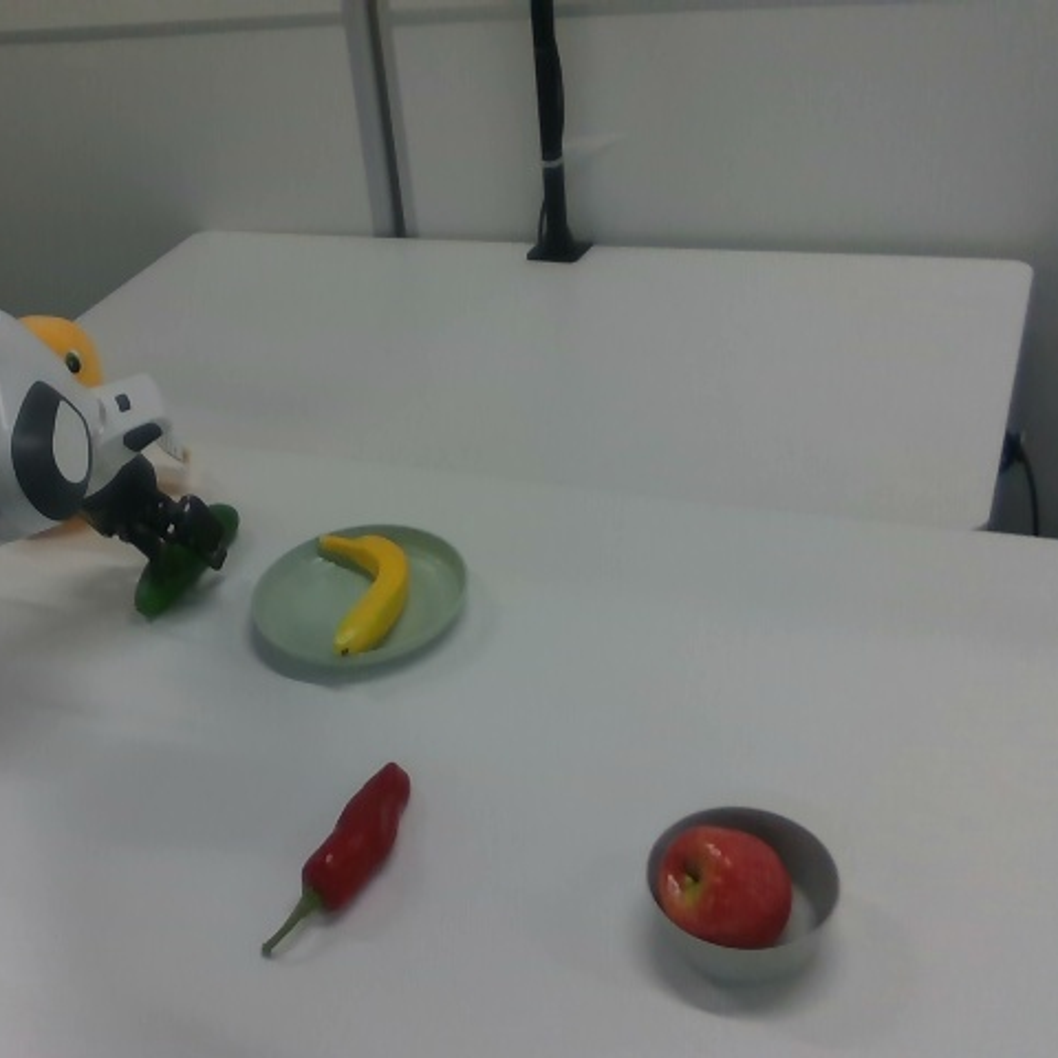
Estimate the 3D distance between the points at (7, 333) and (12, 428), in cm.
8.2
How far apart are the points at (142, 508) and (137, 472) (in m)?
0.03
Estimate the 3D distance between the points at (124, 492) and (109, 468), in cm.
3.8
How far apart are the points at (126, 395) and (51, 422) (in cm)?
13.6
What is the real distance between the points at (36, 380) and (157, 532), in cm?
22.2
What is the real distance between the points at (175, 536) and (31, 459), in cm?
25.0
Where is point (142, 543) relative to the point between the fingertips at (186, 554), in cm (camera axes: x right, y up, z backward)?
-4.3, 1.1, -0.1
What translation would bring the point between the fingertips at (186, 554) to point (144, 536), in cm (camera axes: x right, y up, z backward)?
-4.1, 1.7, -0.3
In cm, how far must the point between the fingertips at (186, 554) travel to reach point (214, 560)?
4.7
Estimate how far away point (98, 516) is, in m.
1.18
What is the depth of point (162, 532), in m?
1.22
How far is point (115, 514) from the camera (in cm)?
117.9
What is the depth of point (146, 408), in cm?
113.0
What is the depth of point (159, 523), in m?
1.22
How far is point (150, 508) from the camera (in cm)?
119.7
